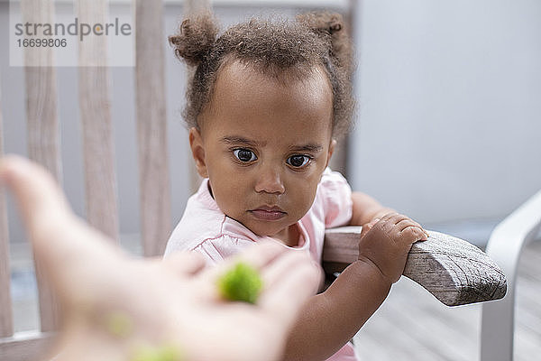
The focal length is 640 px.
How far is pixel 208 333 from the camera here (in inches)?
13.0

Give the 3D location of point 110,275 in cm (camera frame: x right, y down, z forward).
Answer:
(-8, 5, 32)

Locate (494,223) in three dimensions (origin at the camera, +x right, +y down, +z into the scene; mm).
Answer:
(879, 168, 2527)

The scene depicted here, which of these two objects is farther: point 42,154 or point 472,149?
point 472,149

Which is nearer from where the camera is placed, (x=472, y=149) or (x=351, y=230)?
(x=351, y=230)

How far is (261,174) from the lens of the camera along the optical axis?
0.71 metres

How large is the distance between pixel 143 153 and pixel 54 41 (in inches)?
9.2

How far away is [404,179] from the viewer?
2.41 meters

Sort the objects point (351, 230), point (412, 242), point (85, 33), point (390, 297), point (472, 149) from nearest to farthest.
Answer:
point (412, 242)
point (351, 230)
point (85, 33)
point (390, 297)
point (472, 149)

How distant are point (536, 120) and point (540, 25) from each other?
1.19ft

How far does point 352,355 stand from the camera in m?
0.85

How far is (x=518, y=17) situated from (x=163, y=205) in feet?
6.02

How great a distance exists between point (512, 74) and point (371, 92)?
0.60 meters

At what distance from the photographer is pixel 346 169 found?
2342mm

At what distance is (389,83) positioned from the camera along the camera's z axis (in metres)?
2.31

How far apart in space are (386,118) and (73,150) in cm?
111

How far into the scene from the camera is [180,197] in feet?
7.62

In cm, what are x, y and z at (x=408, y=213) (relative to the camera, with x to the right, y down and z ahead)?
(52, 13, 245)

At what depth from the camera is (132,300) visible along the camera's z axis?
1.05ft

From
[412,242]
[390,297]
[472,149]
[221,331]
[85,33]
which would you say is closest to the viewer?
[221,331]

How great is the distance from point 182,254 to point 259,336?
9cm

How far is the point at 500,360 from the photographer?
2.58 ft

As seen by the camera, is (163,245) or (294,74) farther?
(163,245)
